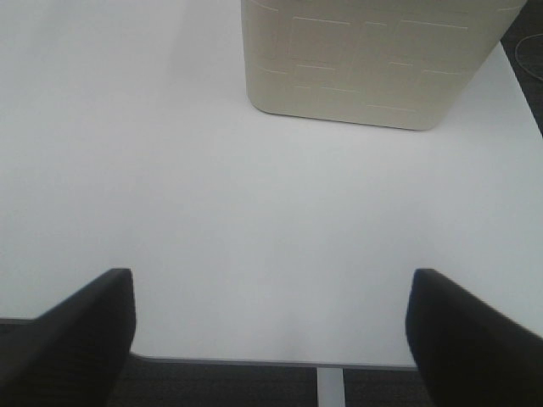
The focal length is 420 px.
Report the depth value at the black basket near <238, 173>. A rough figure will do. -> Can't see any black basket
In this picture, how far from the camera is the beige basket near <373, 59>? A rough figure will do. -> About 15 inches
